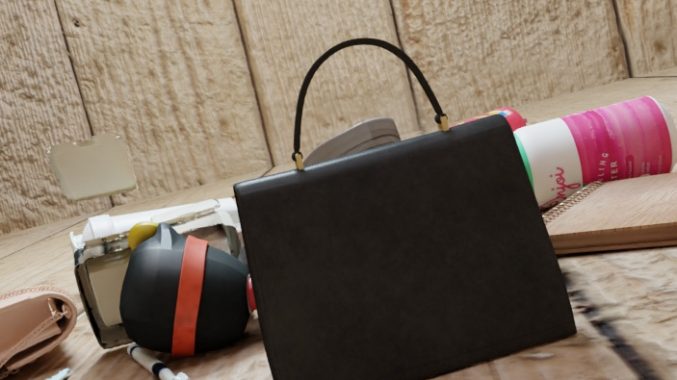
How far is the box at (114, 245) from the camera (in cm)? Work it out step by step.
Edge pixels: (90, 140), (134, 342)
Physical size across the view ≈ 18.1 cm
Size in pixels = √((134 - 90)² + (342 - 140)²) = 207 px
Focal length ≈ 880 px
Depth = focal length · physical size / size in pixels = 880 · 18.1 / 207 = 76.9 cm
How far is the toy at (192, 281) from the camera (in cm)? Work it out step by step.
Edge pixels: (170, 225), (171, 354)
Physical size across the view ≈ 10.2 cm
Size in pixels = √((171 - 170)² + (354 - 225)²) = 129 px
Depth = focal length · physical size / size in pixels = 880 · 10.2 / 129 = 69.6 cm
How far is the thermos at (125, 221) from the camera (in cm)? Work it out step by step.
Edge pixels: (71, 233), (237, 213)
Physical size across the view ≈ 22.2 cm
Size in pixels = √((237 - 71)² + (233 - 213)²) = 167 px
Depth = focal length · physical size / size in pixels = 880 · 22.2 / 167 = 117.0 cm
